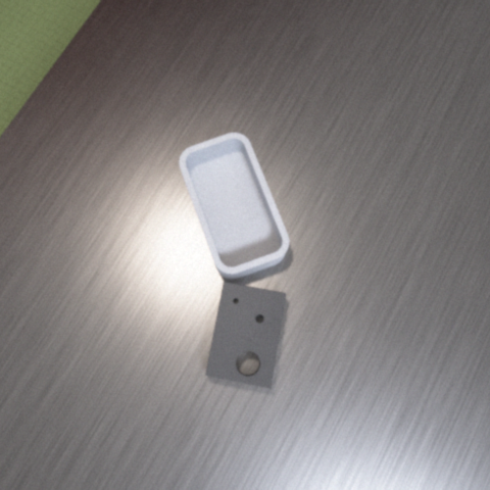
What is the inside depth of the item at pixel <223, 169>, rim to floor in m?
Roughly 0.021m
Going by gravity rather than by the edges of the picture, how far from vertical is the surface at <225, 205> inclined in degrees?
Roughly 90 degrees
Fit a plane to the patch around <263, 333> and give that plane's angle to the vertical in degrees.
Roughly 90 degrees
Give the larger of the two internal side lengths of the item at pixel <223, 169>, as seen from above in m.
Roughly 0.100m
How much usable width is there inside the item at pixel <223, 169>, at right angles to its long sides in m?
Roughly 0.050m
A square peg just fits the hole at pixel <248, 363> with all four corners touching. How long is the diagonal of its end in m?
Roughly 0.018m
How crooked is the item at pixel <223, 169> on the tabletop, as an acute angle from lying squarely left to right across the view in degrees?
Roughly 70 degrees
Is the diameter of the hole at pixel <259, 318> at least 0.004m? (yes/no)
Yes
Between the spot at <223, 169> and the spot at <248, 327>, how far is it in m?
Roughly 0.133m
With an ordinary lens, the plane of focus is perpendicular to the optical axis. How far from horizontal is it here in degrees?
Roughly 13 degrees
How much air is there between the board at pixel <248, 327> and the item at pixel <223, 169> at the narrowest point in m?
Roughly 0.005m
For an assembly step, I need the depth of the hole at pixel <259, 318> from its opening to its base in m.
Roughly 0.006m
